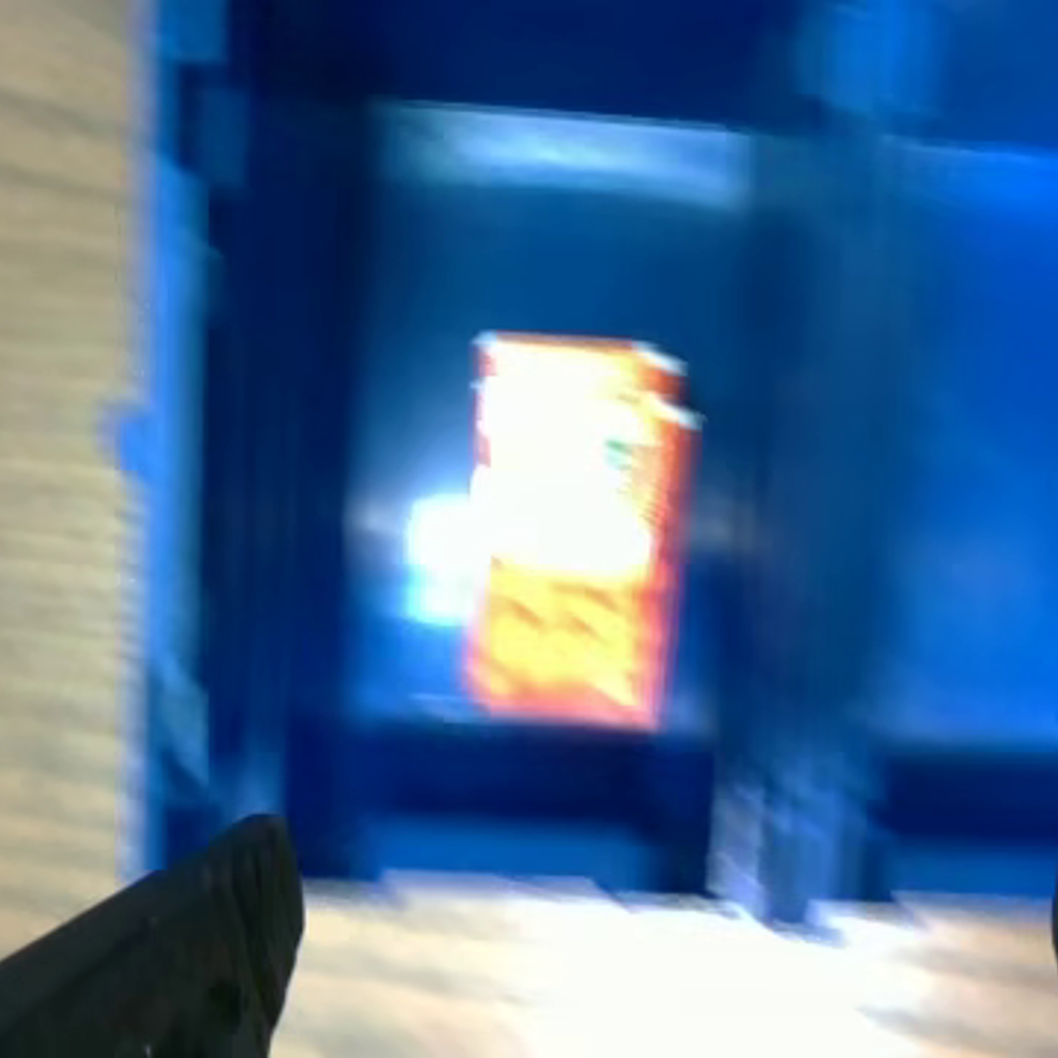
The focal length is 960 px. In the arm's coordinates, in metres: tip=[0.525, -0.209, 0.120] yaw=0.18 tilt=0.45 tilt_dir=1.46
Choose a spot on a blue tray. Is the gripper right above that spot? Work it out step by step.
Blue tray: at (1033, 442)
Where the gripper would land: (629, 711)
Gap right in the picture ≈ 0.093 m
Gap up in the picture ≈ 0.052 m
Picture right, in the arm's axes = (cos(yaw), sin(yaw)) = (cos(0.18), sin(0.18)) = (0.984, 0.179)
Picture up, in the arm's axes = (-sin(yaw), cos(yaw)) = (-0.179, 0.984)
Move = gap right · picture right + gap up · picture up = 0.093 · (0.984, 0.179) + 0.052 · (-0.179, 0.984) = (0.082, 0.068) m
Goal = tip + move = (0.525, -0.209) + (0.082, 0.068) = (0.607, -0.141) m
Distance to move = √(0.082² + 0.068²) = 0.107 m
Lined up (within 0.02 m)? 0.107 ≥ 0.02, so no
